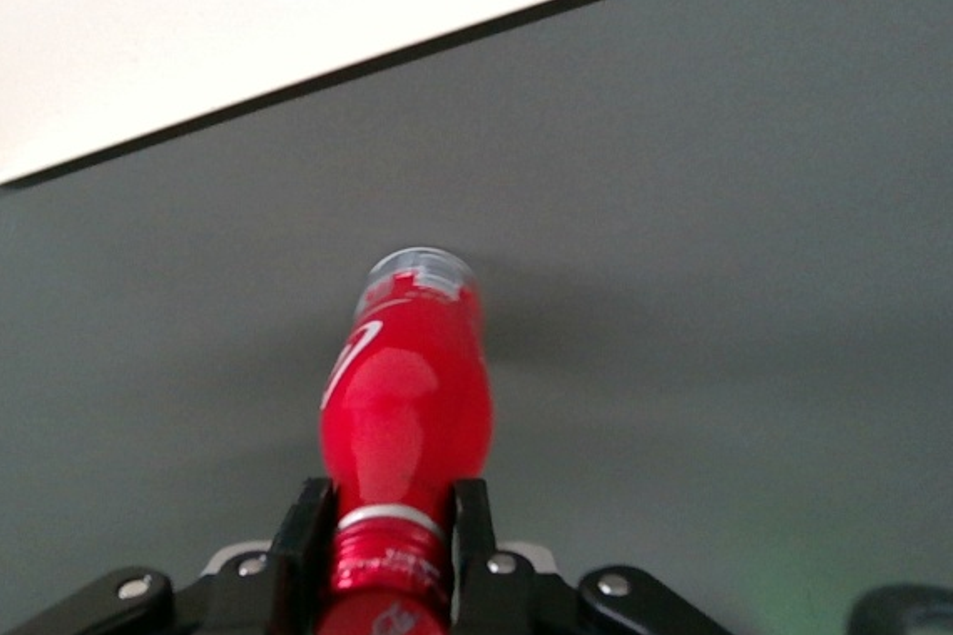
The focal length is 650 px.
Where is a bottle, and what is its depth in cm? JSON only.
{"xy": [400, 411], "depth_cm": 15.8}
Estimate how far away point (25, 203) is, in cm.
29.5
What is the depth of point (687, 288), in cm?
27.6
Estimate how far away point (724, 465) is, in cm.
30.3
